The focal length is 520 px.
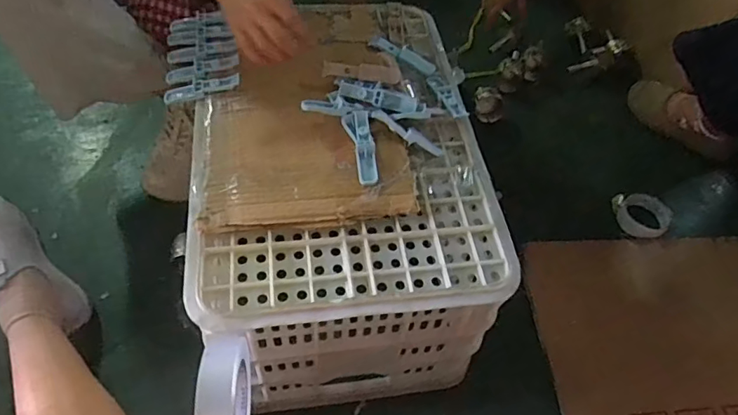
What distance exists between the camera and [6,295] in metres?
0.68

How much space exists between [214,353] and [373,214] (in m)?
0.22

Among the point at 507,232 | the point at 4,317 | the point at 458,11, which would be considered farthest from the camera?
the point at 458,11

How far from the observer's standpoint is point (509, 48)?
1274 millimetres

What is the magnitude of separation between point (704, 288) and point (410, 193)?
68.4 cm

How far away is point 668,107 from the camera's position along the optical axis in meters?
1.18

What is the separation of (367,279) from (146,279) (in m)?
0.46

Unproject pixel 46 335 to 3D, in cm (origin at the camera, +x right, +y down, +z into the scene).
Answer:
(-39.0, 15.4, 63.9)

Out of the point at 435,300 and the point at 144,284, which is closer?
the point at 435,300

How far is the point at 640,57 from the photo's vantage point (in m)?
1.41

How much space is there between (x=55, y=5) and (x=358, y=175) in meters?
0.50

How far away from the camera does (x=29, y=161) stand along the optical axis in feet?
3.20

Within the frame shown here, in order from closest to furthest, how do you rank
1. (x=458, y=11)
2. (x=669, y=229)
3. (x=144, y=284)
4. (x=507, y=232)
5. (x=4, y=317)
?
(x=507, y=232) < (x=4, y=317) < (x=144, y=284) < (x=669, y=229) < (x=458, y=11)

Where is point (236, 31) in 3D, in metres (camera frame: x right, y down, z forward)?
(-0.161, -0.213, 0.638)

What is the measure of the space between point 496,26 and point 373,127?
2.596 ft

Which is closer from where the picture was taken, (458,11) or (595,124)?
(595,124)

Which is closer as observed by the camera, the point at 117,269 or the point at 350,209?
the point at 350,209

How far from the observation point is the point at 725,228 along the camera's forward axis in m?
1.15

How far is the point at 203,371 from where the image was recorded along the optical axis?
0.46 m

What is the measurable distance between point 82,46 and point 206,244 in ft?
1.41

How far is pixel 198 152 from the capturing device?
24.47 inches

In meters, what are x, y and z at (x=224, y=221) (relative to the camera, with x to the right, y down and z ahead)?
(-0.152, 0.015, 0.552)

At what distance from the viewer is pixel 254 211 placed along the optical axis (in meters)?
0.56
